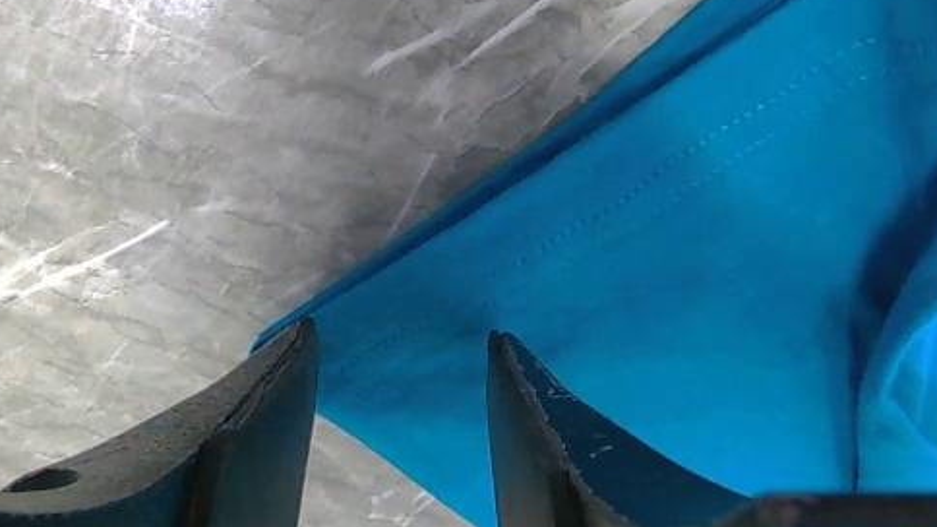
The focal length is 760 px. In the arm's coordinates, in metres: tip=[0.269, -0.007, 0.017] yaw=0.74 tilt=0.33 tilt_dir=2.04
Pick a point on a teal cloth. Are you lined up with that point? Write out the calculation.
Teal cloth: pixel (775, 250)
Spot straight below the gripper: (398, 318)
Gap right in the image: about 0.075 m
Gap up in the image: about 0.017 m
Image right, in the arm's axes = (cos(yaw), sin(yaw)) = (cos(0.74), sin(0.74)) = (0.738, 0.674)
Image up, in the arm's axes = (-sin(yaw), cos(yaw)) = (-0.674, 0.738)
Move = gap right * image right + gap up * image up = 0.075 * (0.738, 0.674) + 0.017 * (-0.674, 0.738) = (0.044, 0.063) m
New position = tip + move = (0.269, -0.007) + (0.044, 0.063) = (0.313, 0.056) m
Length of the move = sqrt(0.044^2 + 0.063^2) = 0.077 m
Lined up (within 0.02 m)? 0.077 >= 0.02, so no
